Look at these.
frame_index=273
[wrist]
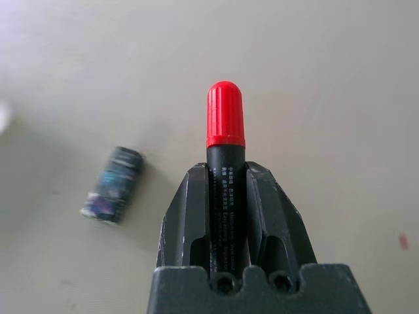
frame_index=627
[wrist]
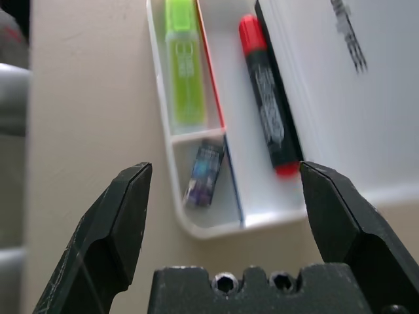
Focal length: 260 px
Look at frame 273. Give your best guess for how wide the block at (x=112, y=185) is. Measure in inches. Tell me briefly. The block at (x=112, y=185) has a width of 0.8 inches.
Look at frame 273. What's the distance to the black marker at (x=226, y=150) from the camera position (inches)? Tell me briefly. Relative to the camera, the black marker at (x=226, y=150) sits at a depth of 4.3 inches.
